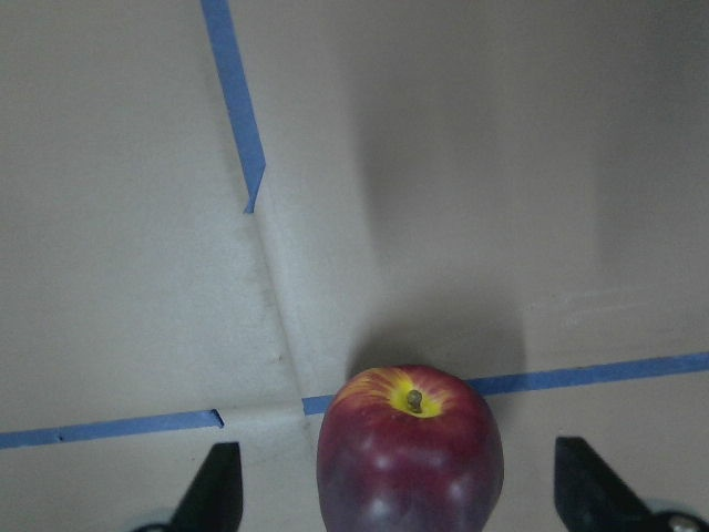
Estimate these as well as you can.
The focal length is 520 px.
<question>Lateral offset, tool tip to the apple? Use meters.</question>
<answer>Right 0.007 m.</answer>
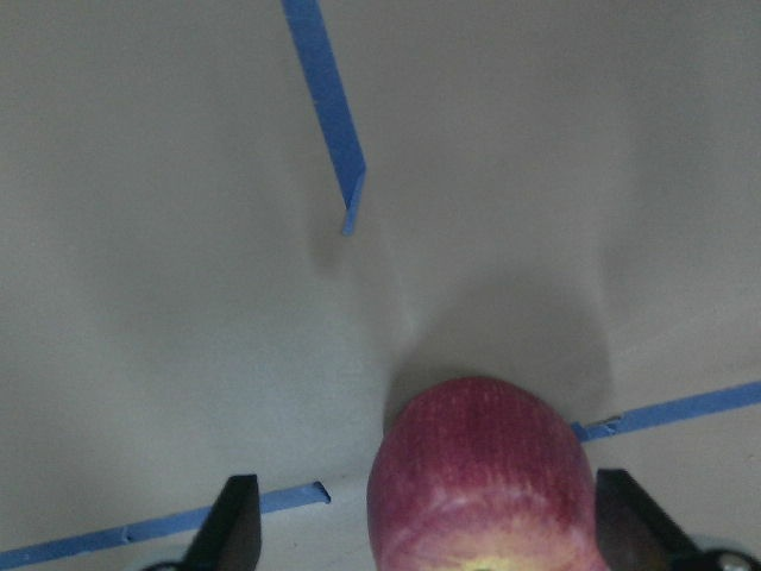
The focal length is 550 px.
<question>Lateral offset, tool tip to the apple? Use meters.</question>
<answer>Right 0.015 m.</answer>
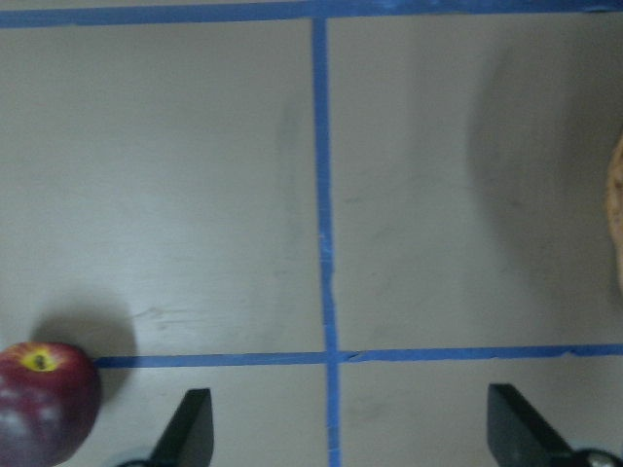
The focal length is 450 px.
<question>Lateral offset, tool tip to the apple? Use meters.</question>
<answer>Left 0.186 m.</answer>
